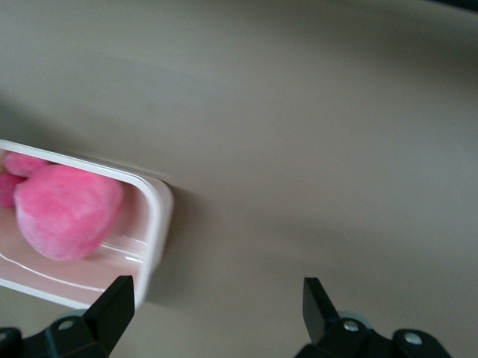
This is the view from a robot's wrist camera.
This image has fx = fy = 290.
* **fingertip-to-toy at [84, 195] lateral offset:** Left 24cm
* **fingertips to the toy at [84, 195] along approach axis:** 31cm
